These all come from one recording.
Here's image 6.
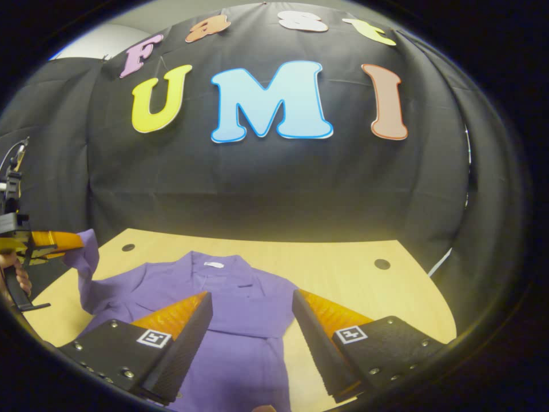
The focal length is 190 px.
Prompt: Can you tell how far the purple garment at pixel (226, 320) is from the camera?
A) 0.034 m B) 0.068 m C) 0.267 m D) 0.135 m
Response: C)

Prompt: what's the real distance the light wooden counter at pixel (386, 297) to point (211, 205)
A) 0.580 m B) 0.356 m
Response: A)

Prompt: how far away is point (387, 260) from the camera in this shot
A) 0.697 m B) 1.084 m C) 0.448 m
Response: C)

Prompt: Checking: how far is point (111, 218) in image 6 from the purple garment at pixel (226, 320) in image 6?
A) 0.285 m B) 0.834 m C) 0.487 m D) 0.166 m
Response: B)

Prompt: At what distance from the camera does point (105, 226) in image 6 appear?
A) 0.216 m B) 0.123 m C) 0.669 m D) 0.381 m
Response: C)

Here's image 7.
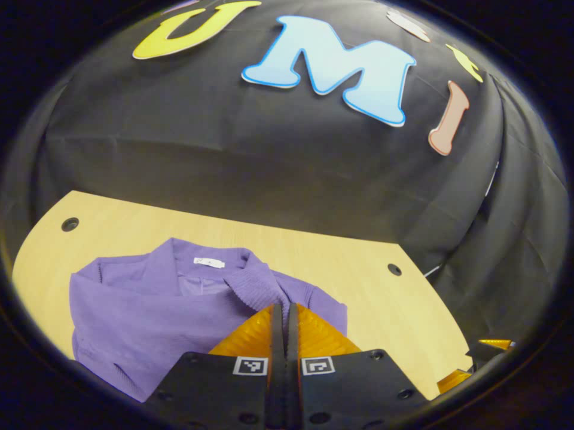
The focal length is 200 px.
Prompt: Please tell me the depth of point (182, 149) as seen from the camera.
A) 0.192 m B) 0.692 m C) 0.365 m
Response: C)

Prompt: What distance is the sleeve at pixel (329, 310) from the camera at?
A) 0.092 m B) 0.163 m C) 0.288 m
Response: C)

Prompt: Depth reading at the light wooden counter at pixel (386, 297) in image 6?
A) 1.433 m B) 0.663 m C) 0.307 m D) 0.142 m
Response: C)

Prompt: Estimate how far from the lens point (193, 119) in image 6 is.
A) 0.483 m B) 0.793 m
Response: A)

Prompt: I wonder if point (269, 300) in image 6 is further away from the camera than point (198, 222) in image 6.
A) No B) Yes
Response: A)

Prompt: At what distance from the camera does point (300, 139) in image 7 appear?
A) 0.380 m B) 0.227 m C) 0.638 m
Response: A)

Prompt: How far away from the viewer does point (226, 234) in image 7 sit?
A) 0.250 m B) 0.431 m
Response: B)

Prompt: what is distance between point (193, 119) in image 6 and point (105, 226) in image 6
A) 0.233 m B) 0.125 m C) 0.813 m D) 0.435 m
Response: C)

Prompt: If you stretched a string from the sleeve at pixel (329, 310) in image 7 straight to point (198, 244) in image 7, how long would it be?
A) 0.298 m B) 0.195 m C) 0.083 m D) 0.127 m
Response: A)

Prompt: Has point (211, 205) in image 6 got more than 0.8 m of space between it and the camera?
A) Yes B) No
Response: B)

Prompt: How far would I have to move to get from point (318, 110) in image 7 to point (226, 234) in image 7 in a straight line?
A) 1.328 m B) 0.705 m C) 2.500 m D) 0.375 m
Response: D)

